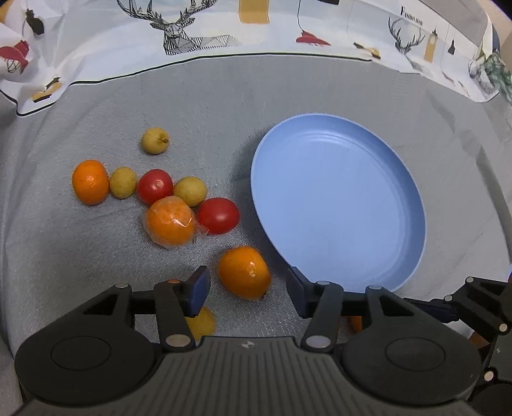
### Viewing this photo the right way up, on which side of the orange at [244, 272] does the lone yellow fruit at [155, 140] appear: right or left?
Left

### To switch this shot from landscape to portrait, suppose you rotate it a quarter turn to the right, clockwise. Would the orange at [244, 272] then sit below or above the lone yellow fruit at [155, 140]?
Below

